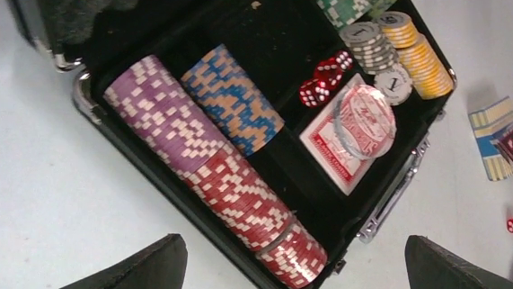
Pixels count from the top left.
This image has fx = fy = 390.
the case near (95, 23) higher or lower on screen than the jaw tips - higher
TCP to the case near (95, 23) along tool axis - 13 cm
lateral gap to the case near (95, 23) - 11 cm to the left
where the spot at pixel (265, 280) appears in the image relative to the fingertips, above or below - below
